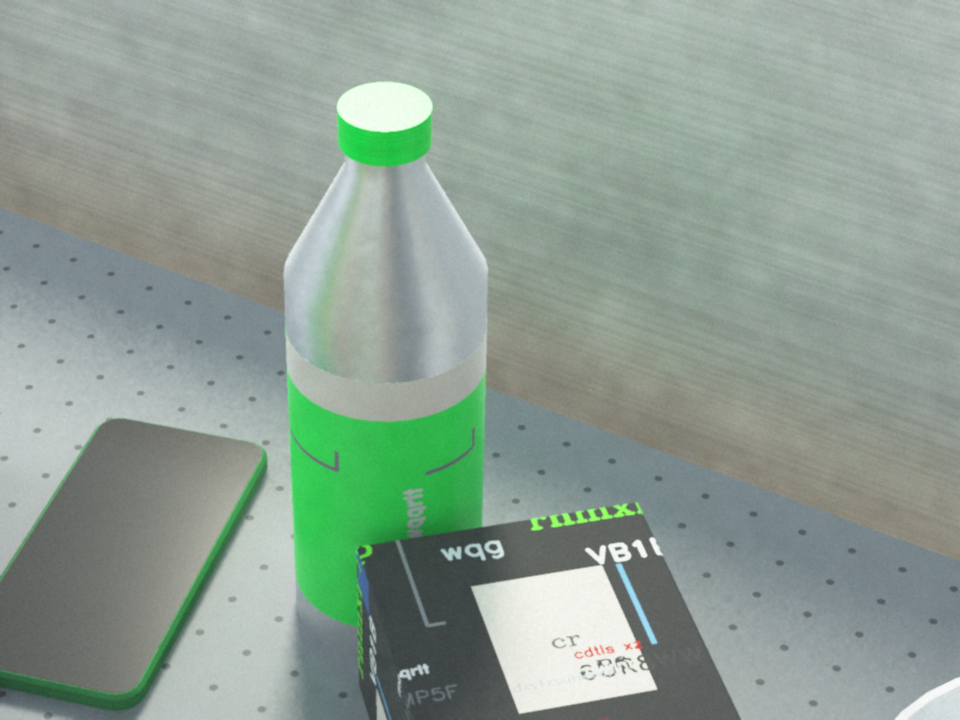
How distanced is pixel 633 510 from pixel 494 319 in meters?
0.252

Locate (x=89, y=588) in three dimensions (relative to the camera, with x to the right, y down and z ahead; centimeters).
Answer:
(-14.2, 8.3, 88.6)

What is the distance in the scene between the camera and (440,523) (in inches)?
33.02

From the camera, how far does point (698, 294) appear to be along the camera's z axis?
100.6 centimetres

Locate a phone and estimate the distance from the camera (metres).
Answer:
(121, 560), 0.898 metres

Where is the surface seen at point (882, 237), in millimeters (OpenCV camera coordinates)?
(156, -47, 943)

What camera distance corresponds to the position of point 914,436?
3.236 ft

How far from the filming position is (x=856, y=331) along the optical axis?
3.194ft

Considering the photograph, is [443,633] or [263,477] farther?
[263,477]

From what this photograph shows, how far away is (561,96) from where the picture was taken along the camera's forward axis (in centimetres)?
98.8

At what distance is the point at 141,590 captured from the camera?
2.905 ft

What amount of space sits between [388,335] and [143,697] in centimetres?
16.8

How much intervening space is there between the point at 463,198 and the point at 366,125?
28.5cm

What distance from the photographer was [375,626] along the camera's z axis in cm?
80.4

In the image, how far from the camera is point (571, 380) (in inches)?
42.07

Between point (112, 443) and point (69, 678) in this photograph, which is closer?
point (69, 678)

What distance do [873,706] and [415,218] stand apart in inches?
9.59

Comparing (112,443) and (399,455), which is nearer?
(399,455)
